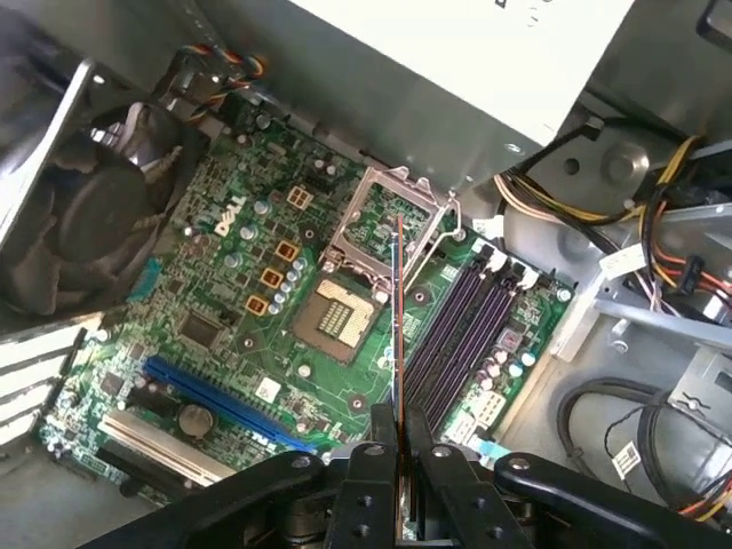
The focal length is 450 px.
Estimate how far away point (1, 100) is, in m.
0.12
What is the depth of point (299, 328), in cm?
26.9
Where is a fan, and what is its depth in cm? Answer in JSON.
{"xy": [80, 243], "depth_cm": 16.4}
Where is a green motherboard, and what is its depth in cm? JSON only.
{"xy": [237, 303], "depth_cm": 27.1}
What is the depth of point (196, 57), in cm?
20.6
